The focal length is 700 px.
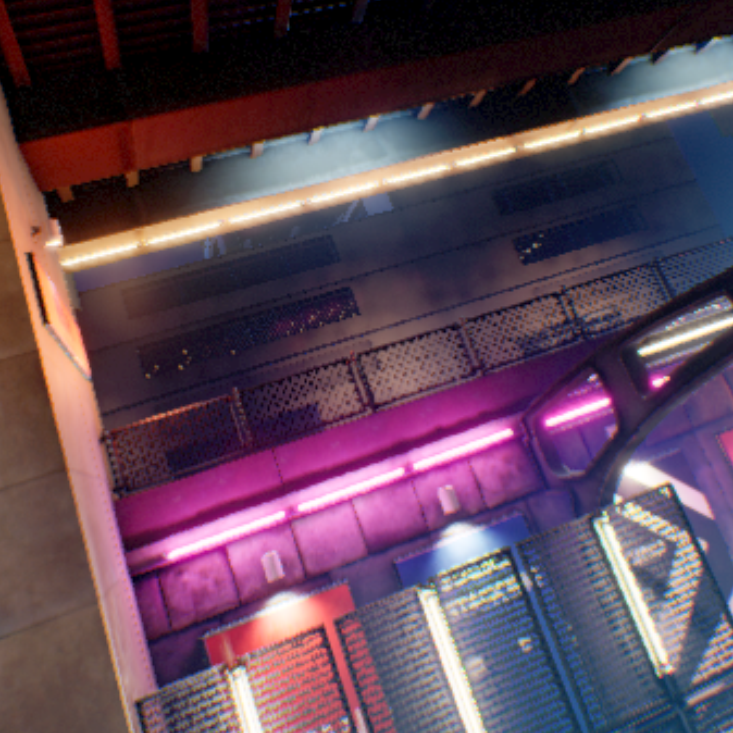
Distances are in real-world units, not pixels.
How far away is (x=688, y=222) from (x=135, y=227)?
35.0 metres

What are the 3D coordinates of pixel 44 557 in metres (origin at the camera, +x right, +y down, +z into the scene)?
(-3.70, 2.12, 7.95)

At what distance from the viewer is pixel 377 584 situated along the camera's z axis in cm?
1310

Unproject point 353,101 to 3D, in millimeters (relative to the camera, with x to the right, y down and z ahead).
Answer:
(-336, -6100, 15205)

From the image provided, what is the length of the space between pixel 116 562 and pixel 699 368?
27.5ft

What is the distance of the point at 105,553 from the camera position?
9510 millimetres

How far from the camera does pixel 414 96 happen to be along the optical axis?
16126mm

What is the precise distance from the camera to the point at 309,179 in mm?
19294

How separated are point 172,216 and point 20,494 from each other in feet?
38.1

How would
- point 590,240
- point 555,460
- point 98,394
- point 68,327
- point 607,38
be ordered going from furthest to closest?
point 590,240
point 98,394
point 607,38
point 555,460
point 68,327

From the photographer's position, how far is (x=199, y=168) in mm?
18362

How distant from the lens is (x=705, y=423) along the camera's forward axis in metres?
15.4

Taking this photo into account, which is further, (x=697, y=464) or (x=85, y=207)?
(x=85, y=207)

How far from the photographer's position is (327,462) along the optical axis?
13270 millimetres

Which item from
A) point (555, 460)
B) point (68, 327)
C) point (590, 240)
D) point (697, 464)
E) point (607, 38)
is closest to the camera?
point (68, 327)

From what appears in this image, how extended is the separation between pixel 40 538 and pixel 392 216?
104ft

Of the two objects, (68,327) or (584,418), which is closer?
(68,327)

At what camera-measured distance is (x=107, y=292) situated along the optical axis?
32882 millimetres

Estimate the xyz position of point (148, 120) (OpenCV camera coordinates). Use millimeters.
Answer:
(-4329, -4893, 12869)

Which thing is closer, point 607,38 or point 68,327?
point 68,327

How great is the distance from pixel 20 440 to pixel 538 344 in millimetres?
33014

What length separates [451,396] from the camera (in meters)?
14.1

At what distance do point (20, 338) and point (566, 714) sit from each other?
808 cm
